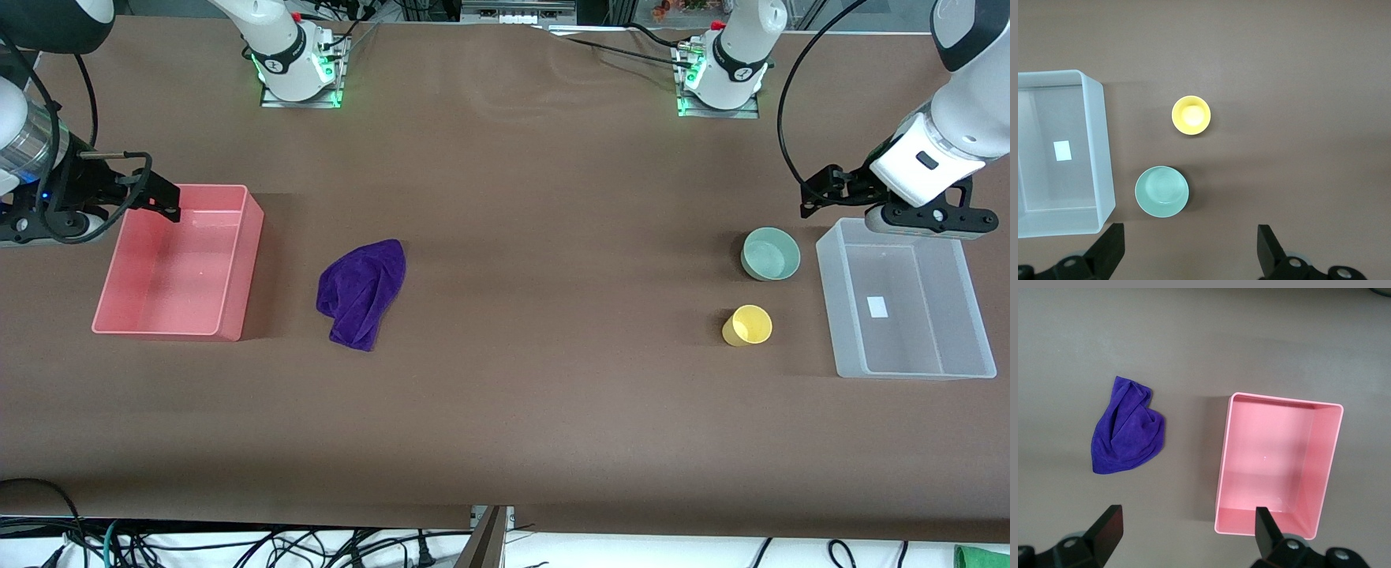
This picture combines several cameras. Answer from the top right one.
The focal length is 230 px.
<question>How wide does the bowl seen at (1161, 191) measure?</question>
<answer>Approximately 124 millimeters</answer>
